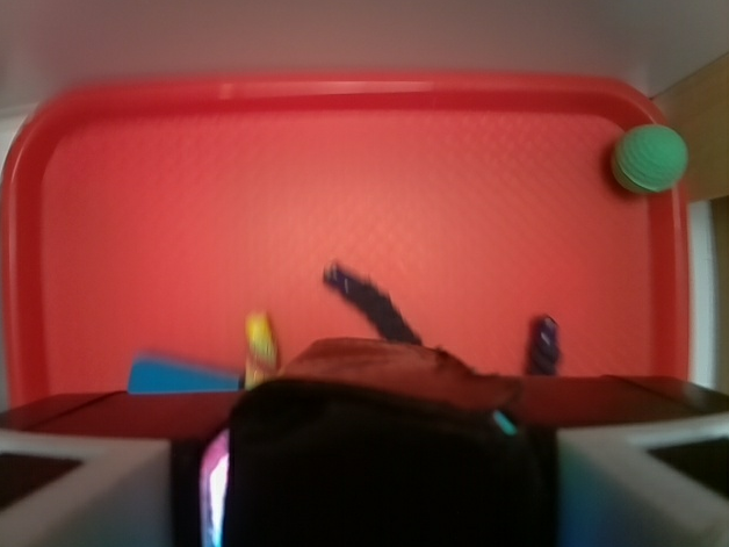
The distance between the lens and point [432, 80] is 22 centimetres.
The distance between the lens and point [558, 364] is 23 centimetres.
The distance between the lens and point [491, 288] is 23 centimetres.
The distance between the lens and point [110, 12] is 16 centimetres.
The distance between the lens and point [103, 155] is 21 centimetres.
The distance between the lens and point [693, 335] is 25 centimetres.
